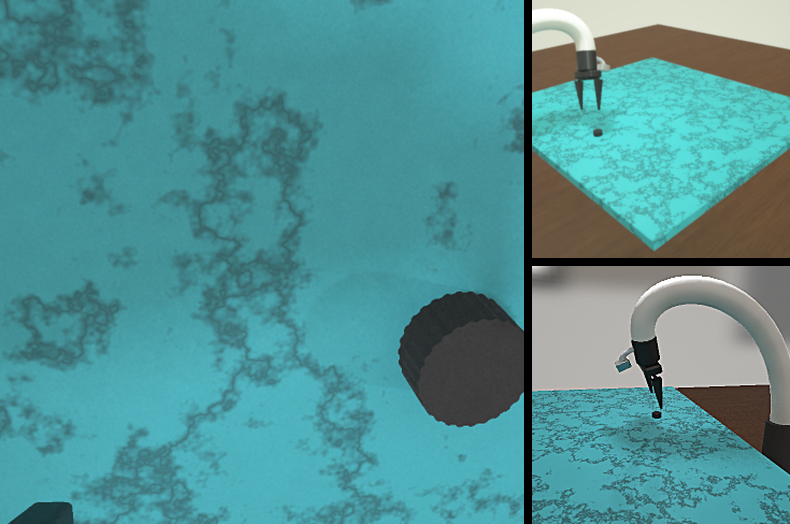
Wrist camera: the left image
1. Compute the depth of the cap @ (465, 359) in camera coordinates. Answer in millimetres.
Roughly 207 millimetres.
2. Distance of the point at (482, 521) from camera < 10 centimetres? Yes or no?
No.
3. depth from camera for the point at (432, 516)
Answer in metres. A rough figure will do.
It's roughly 0.25 metres from the lens.
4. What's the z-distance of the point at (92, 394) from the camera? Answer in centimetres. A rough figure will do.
Maybe 21 centimetres.
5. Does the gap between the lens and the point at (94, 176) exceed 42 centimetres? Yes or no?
No.
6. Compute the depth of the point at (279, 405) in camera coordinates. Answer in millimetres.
It's roughly 222 millimetres from the lens.
